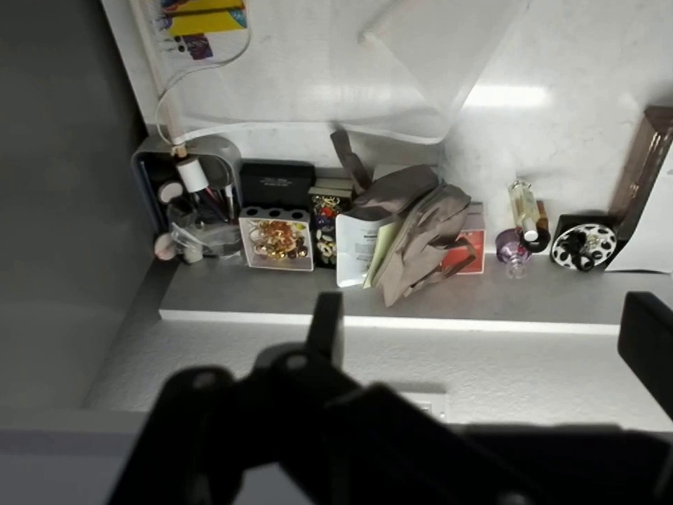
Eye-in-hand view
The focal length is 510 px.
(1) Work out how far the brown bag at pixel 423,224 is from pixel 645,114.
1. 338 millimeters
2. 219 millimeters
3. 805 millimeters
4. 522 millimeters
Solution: 1.
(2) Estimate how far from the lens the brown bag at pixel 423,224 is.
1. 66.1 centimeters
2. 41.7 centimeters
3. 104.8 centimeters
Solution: 1.
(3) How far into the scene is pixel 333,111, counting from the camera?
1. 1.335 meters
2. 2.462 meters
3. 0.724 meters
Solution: 3.
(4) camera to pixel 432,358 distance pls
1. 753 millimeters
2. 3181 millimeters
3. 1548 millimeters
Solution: 1.
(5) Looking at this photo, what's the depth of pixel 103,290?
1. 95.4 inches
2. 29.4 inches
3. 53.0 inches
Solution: 2.
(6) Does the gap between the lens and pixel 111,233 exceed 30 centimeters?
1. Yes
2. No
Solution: 1.
